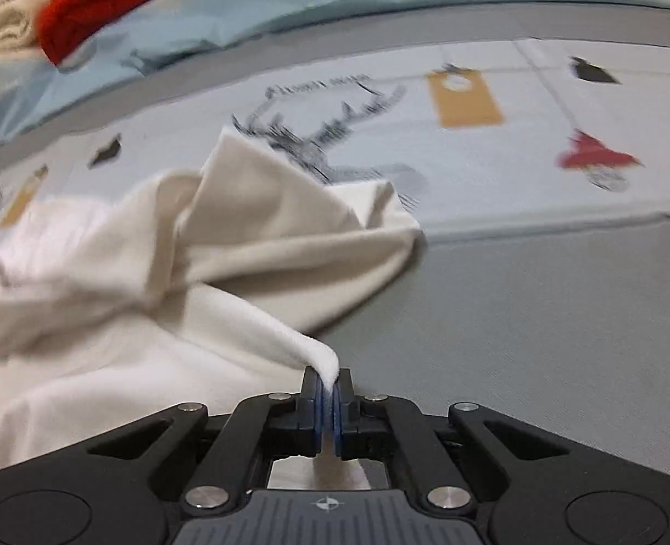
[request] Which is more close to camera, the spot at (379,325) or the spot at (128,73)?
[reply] Weighing the spot at (379,325) against the spot at (128,73) for camera distance, the nearer is the spot at (379,325).
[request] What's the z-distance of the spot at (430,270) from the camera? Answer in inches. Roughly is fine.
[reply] The spot at (430,270) lies at roughly 10 inches from the camera.
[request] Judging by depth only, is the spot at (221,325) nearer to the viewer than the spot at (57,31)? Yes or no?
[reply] yes
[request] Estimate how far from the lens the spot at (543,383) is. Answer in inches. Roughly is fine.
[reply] The image puts the spot at (543,383) at a depth of 8 inches.
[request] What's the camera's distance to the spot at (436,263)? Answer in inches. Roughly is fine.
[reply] The image puts the spot at (436,263) at a depth of 10 inches.
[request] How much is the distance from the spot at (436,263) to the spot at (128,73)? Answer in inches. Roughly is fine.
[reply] The Euclidean distance from the spot at (436,263) to the spot at (128,73) measures 28 inches.
